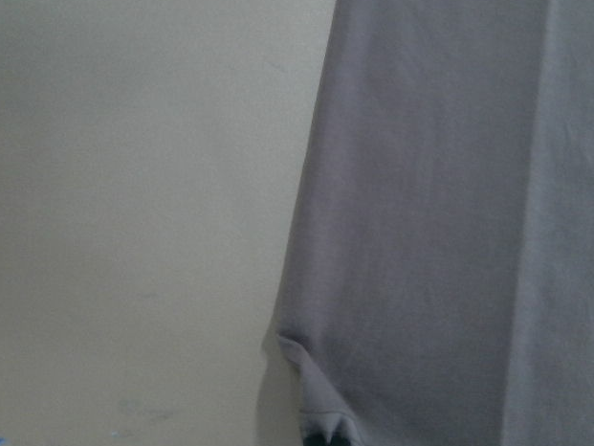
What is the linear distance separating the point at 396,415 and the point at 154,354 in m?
0.10

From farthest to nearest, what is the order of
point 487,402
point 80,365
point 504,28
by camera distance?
point 504,28, point 487,402, point 80,365

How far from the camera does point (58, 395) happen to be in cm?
15.9

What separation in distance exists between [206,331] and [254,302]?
22 millimetres

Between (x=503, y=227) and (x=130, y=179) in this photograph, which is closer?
(x=130, y=179)

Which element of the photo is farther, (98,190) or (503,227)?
(503,227)

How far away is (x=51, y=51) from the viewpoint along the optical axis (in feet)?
0.58

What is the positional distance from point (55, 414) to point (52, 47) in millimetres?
140

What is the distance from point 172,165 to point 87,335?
0.07 metres

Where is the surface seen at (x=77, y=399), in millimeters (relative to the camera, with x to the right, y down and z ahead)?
(-79, 64, 160)

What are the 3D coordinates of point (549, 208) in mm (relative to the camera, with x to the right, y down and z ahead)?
(117, -7, 206)

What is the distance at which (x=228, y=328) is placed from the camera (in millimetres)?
173

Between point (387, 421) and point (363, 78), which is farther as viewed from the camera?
point (363, 78)

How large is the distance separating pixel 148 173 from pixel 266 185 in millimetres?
47

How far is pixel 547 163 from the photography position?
20.9 cm

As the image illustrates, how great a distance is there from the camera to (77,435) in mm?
158

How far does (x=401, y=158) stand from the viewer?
19.6cm

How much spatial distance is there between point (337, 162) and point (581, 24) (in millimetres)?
150

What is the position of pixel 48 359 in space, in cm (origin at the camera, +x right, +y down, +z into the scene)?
(-9.0, 4.9, 16.0)

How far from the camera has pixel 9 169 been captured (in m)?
0.17

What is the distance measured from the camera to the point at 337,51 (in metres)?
0.20

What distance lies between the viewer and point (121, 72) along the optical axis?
18.0 centimetres

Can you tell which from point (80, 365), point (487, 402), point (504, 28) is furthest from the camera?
point (504, 28)
